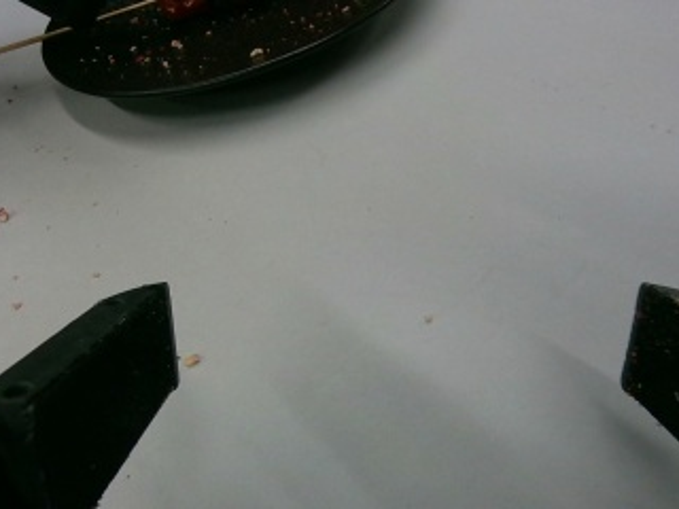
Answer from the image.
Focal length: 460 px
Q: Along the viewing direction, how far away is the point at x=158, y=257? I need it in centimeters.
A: 16.3
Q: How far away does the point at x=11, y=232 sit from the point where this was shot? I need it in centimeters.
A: 18.9
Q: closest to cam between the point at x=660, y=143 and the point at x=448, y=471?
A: point at x=448, y=471
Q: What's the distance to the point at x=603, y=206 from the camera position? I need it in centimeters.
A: 13.5
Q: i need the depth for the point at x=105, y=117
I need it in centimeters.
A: 22.8
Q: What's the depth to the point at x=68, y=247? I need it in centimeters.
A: 17.6
